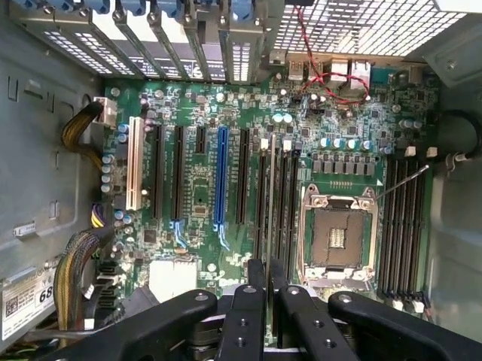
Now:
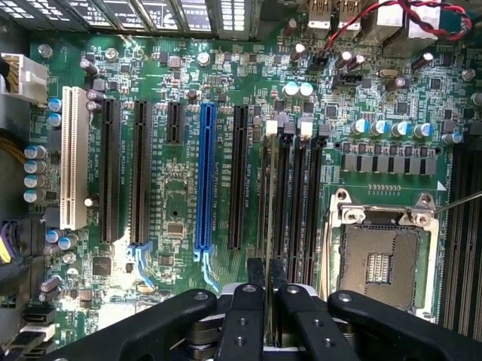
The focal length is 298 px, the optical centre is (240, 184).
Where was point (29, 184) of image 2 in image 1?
[105, 180]
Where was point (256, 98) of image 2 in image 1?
[255, 124]
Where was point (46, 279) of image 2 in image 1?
[114, 244]
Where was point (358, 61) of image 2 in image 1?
[322, 100]
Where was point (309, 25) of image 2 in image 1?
[289, 77]
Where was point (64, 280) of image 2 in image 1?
[124, 245]
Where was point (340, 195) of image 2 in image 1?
[311, 188]
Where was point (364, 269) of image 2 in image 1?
[327, 239]
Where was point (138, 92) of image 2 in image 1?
[176, 119]
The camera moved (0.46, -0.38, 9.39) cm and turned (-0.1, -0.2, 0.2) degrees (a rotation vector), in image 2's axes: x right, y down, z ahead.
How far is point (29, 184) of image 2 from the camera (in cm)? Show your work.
In image 1: (105, 180)
Lens distortion: small
Without the rotation = (105, 180) rotated by (0.1, 0.2, -0.2) degrees = (106, 180)
Disparity in x = 106 − 29 = 77 px
Pixels from centre = 106 − 240 = -134 px
Depth = (focal length × move right − pixels from centre × move ahead) ÷ disparity = (298 × 0.46 − (-134) × 9.39) ÷ 77 = (137.08 − (-1258.26)) ÷ 77 = 1395.34 ÷ 77 = 18.1 cm
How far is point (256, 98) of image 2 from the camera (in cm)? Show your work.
In image 1: (255, 124)
Lens distortion: small
Without the rotation = (255, 124) rotated by (0.1, 0.2, -0.2) degrees = (256, 123)
Disparity in y = 123 − 98 = 25 px
Pixels from centre = 123 − 184 = -61 px
Depth = (focal length × move down − pixels from centre × move ahead) ÷ disparity = (298 × (-0.38) − (-61) × 9.39) ÷ 25 = (-113.24 − (-572.79)) ÷ 25 = 459.55 ÷ 25 = 18.4 cm
